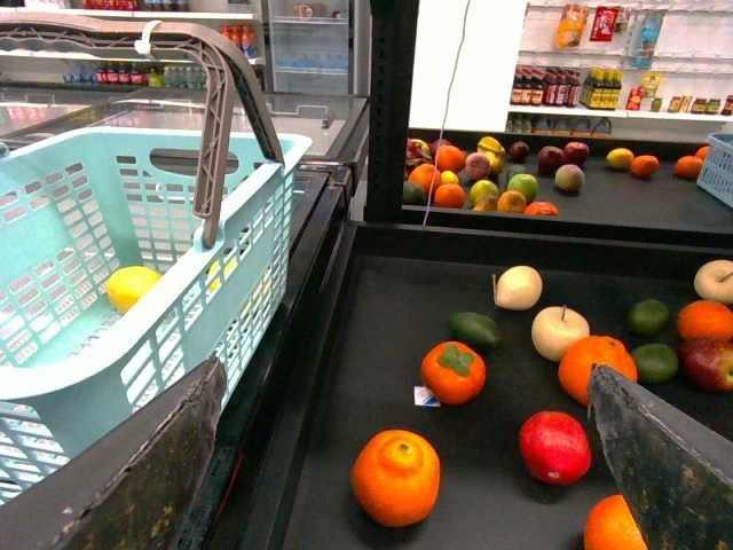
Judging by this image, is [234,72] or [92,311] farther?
[92,311]

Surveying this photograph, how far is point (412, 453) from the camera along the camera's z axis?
0.470 m

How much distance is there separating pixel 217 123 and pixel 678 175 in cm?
168.2

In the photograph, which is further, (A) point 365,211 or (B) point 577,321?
(A) point 365,211

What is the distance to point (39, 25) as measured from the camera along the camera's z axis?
0.934 ft

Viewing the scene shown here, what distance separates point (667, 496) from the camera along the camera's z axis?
7.8 centimetres

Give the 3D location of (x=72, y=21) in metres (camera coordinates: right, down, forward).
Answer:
(-0.185, -0.163, 0.286)

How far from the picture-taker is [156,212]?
0.552m

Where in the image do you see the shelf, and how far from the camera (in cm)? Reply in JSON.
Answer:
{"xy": [367, 378], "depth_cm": 66.4}

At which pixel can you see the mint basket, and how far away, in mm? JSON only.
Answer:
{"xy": [70, 366], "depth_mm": 186}

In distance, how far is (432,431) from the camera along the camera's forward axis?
22.96 inches

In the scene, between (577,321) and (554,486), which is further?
(577,321)

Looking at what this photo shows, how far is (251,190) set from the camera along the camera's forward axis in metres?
0.330

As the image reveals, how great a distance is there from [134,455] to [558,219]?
41.43 inches

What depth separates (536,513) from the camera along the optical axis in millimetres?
492

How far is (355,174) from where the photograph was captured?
1.037 meters

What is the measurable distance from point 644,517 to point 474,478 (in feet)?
1.593

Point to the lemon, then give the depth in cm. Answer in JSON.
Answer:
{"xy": [131, 288], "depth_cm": 49.0}

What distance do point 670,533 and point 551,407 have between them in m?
0.594

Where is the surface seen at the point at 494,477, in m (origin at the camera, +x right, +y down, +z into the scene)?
(0.149, 0.230, 0.528)
